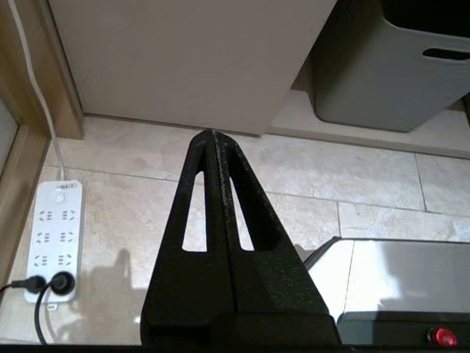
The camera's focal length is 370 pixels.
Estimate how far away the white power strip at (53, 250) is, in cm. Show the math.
Physical size ≈ 24.5 cm
Edge pixels: (51, 303), (58, 181)
Apparent size = sqrt((58 - 51)^2 + (303 - 181)^2) = 122 px
Depth = focal length * physical size / apparent size = 370 * 24.5 / 122 = 74.3 cm
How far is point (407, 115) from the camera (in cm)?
77.5
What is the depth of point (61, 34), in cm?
60.6
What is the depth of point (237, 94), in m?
0.71
